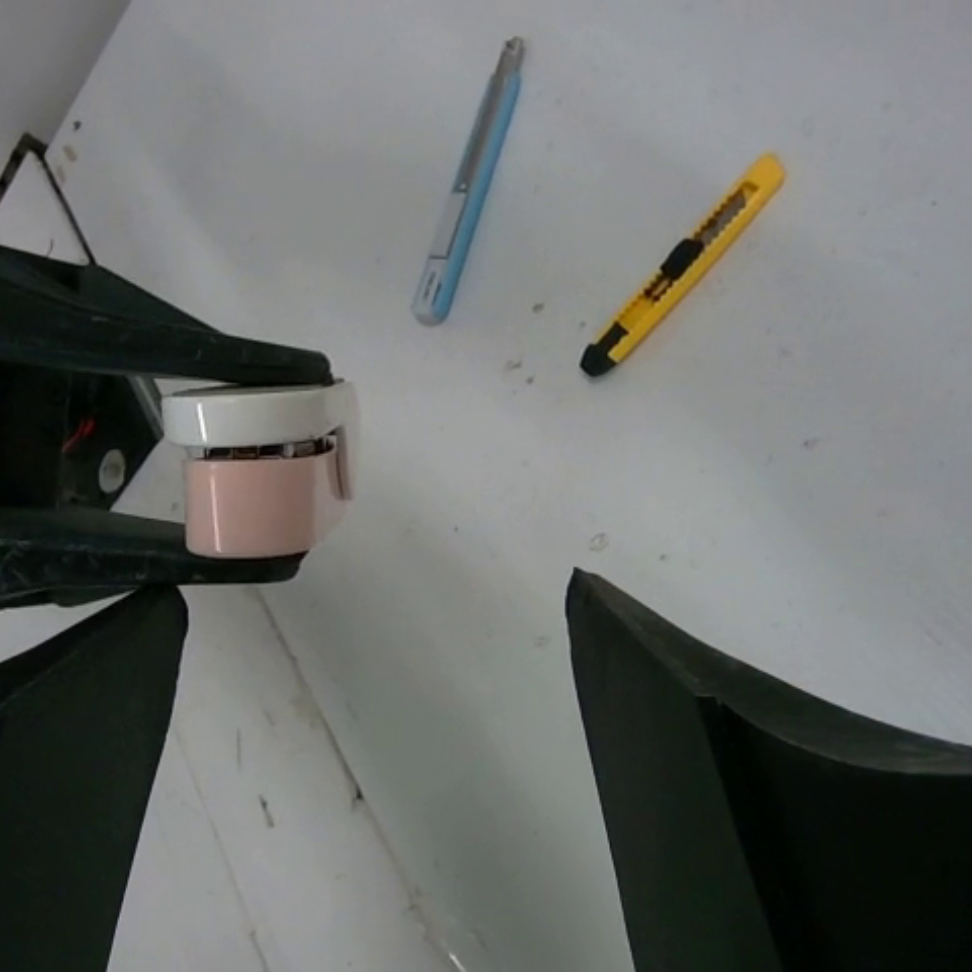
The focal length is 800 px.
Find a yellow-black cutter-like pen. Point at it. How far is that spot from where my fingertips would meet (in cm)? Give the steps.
Where the fingertips would meet: pixel (374, 595), depth ~ 14.9 cm
Yellow-black cutter-like pen: pixel (756, 187), depth ~ 29.5 cm
Ahead = object depth - fingertip depth = 29.5 - 14.9 = 14.6 cm
Right of the fingertips ~ 13.7 cm
Down from the fingertips ~ -13.2 cm
Distance = sqrt(ahead**2 + right**2 + down**2) = sqrt(14.6**2 + 13.7**2 + (-13.2)**2) = 24.0 cm
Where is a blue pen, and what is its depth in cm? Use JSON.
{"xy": [454, 231], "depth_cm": 37.7}
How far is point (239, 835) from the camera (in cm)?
40.6
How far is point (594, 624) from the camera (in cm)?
13.0
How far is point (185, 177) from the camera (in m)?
0.555
